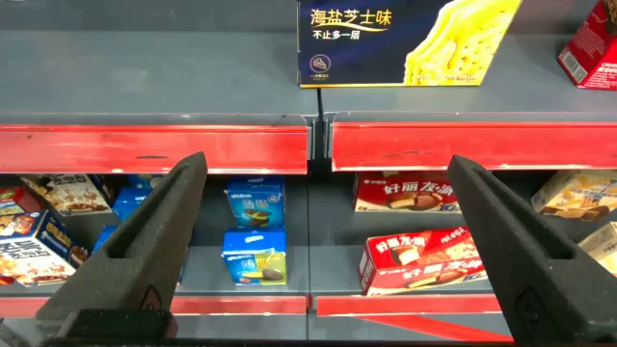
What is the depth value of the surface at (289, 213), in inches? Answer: About 25.9 inches from the camera.
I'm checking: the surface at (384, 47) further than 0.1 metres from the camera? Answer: yes
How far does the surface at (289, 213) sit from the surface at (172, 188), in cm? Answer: My estimate is 56.6 centimetres.
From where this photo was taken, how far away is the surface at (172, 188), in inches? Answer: The depth is 3.9 inches.
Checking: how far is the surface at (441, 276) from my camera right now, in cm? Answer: Depth: 52.1 centimetres.
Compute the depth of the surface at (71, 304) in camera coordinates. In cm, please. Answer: That's 6.4 centimetres.
